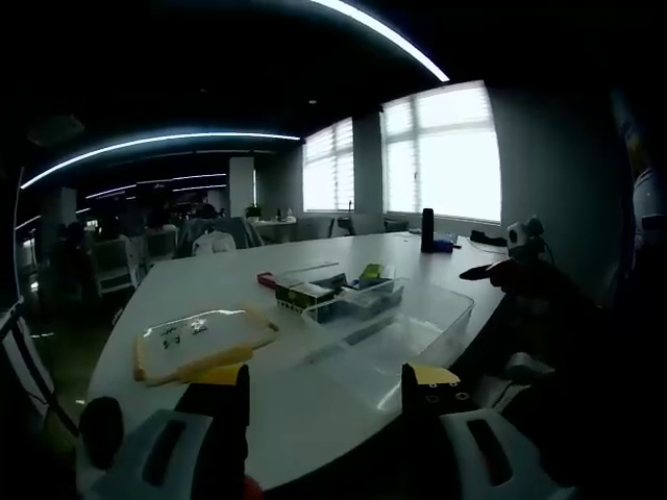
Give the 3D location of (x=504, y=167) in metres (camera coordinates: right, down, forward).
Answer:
(1.777, -0.992, 1.580)

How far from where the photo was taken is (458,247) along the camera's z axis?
45.85 inches

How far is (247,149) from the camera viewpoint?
491.7 cm

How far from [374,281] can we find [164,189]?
3457 millimetres

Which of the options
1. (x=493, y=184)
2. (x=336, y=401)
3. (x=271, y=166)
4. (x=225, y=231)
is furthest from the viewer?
(x=271, y=166)

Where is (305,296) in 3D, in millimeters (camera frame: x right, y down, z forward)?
(-48, 61, 405)

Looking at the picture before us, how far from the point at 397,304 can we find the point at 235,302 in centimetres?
36.2

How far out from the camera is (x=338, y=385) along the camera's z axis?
0.238 meters

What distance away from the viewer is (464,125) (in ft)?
6.022

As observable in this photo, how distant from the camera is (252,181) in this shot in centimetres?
565.6

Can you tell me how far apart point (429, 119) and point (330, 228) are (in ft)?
6.445

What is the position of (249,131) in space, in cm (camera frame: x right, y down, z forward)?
(-164.5, -263.7, 362.1)

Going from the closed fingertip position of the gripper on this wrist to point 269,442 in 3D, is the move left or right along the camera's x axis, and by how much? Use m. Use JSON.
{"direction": "left", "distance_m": 0.057}

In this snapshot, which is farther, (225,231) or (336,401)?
(225,231)

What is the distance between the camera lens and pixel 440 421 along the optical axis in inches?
2.11

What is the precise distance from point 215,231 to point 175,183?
499.8 cm

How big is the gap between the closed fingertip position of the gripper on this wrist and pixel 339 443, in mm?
122

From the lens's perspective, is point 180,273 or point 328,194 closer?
point 180,273

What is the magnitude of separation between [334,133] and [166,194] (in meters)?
3.123

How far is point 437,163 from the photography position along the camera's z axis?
228.6cm

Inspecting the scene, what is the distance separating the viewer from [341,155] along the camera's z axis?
143.43 inches

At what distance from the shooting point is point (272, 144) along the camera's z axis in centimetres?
487.2

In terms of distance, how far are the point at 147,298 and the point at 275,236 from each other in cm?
283.2

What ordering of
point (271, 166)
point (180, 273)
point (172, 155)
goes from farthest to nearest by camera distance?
point (271, 166), point (172, 155), point (180, 273)

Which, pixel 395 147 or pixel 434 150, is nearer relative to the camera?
pixel 434 150

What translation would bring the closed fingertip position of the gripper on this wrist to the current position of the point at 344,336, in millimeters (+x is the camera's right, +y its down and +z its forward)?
(23, 69, 221)

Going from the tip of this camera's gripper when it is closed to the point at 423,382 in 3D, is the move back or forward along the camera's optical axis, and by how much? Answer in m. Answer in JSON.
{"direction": "back", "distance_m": 0.044}
